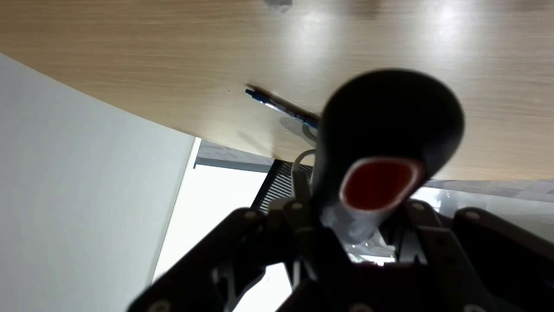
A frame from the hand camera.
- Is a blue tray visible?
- No.
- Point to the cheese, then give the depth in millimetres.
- I can't find the cheese in this picture.
